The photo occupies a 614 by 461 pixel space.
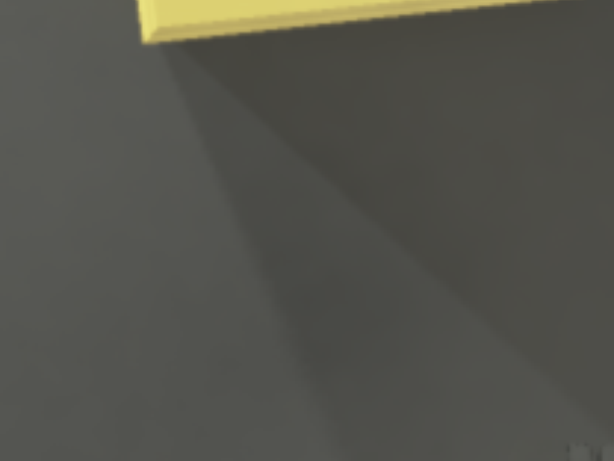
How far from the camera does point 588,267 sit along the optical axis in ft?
0.532

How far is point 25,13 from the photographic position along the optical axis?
14.9cm

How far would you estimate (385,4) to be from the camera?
0.112 meters

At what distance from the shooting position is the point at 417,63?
0.155m

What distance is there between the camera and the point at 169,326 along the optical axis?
0.519ft

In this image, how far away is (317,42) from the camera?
0.503 ft
